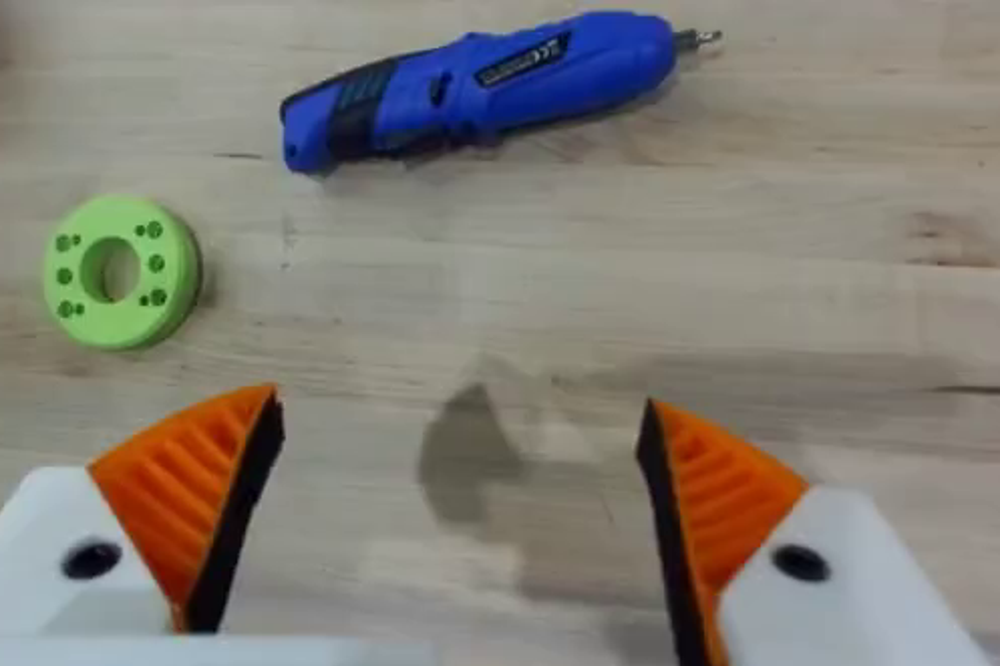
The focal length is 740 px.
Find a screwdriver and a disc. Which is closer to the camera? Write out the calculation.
Screwdriver: pixel (471, 91), depth ≈ 36.3 cm
Disc: pixel (123, 270), depth ≈ 43.2 cm
Comparison: 36.3 < 43.2
Answer: screwdriver
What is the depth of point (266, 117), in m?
0.429
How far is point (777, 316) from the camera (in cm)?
36.9
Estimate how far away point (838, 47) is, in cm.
37.5
